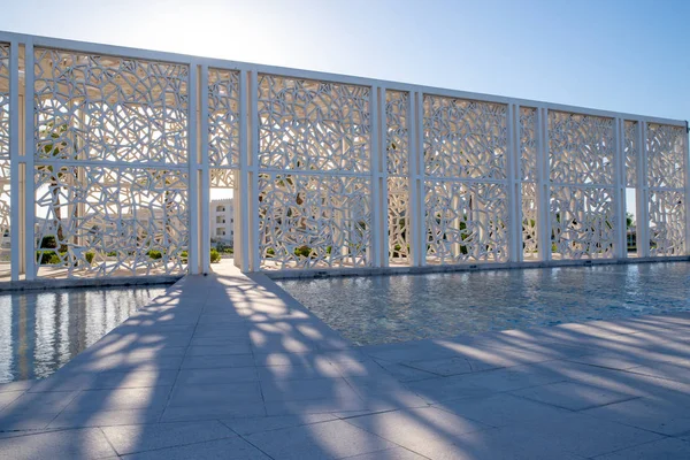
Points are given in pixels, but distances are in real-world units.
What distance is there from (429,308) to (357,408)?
4657 millimetres

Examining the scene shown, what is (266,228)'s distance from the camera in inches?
566

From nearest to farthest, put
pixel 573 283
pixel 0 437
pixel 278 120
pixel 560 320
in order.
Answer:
pixel 0 437, pixel 560 320, pixel 573 283, pixel 278 120

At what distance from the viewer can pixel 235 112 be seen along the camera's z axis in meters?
14.1

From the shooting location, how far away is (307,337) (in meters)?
5.09

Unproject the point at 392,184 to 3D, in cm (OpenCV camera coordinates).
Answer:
(154, -146, 1839)

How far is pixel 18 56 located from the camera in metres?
12.6

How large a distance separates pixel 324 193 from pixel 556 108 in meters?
8.09

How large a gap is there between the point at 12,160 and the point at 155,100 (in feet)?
10.6

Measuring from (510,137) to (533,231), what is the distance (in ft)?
15.0

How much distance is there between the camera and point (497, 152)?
1688cm

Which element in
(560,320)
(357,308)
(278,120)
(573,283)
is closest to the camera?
(560,320)

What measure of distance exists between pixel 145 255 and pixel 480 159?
9608 millimetres

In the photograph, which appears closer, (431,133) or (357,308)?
(357,308)

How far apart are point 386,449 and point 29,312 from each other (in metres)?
7.19

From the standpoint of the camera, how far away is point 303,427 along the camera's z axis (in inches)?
112

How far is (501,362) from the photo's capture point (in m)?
4.18

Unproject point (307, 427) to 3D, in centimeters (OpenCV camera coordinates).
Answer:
(-19, 98, 284)

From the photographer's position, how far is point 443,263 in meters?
15.7

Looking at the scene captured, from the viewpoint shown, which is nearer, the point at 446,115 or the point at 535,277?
the point at 535,277

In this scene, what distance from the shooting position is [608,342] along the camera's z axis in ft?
15.9

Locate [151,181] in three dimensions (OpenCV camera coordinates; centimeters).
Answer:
(-433, -109, 1276)

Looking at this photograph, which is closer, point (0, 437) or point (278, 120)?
point (0, 437)
